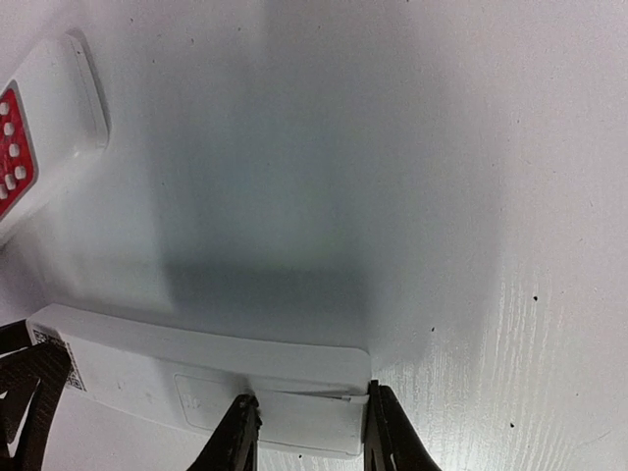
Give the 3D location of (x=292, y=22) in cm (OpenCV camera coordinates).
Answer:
(-0.3, -5.0, 6.8)

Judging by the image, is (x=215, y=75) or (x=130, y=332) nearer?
(x=215, y=75)

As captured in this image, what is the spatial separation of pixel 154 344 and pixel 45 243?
59mm

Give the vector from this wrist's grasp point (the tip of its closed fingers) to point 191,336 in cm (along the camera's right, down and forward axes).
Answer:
(-3.4, -2.2, 0.1)

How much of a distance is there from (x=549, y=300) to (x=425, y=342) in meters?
0.037

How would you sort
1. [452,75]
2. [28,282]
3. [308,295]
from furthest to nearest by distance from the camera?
[28,282]
[308,295]
[452,75]

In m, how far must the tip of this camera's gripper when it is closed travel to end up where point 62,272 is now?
0.097

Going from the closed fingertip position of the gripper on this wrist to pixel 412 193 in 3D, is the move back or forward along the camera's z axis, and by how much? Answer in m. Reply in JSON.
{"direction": "back", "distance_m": 0.019}

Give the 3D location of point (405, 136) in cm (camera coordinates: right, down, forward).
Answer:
(2.2, -2.2, 7.1)

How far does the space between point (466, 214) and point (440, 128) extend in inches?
0.82

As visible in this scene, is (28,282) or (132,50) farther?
(28,282)

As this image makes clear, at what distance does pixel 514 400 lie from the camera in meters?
0.084

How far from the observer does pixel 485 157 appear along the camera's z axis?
0.225 feet

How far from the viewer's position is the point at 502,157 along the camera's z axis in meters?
0.068

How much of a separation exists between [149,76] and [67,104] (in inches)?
1.23

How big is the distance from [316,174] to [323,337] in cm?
4.3

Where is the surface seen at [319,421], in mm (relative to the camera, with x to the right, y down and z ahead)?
(3, 51, 83)

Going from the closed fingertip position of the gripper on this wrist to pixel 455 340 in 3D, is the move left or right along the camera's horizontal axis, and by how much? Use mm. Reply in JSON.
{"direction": "right", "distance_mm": 40}

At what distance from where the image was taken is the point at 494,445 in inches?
3.53

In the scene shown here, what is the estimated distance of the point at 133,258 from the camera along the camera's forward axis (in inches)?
3.64

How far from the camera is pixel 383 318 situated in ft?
0.273

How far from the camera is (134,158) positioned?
0.084 metres

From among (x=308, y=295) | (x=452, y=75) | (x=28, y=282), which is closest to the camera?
(x=452, y=75)

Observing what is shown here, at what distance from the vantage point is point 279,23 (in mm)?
68

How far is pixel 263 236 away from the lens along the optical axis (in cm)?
8.3
